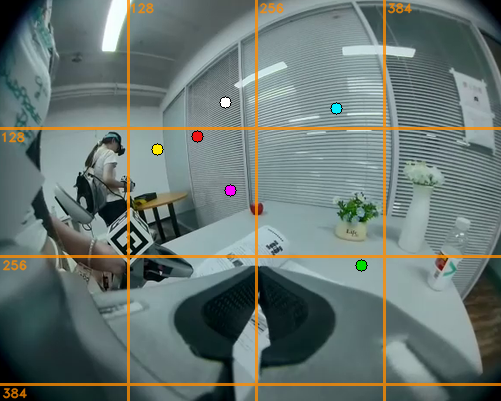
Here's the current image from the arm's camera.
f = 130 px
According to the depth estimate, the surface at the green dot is 0.9 ft from the camera.
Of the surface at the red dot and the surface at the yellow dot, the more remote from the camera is the surface at the yellow dot.
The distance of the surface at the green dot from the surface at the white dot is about 5.5 ft.
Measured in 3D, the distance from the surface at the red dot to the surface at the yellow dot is 5.2 ft.
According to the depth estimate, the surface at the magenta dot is 4.7 ft from the camera.
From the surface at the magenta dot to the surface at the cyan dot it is 4.0 ft.
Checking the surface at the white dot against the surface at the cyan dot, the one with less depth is the surface at the cyan dot.
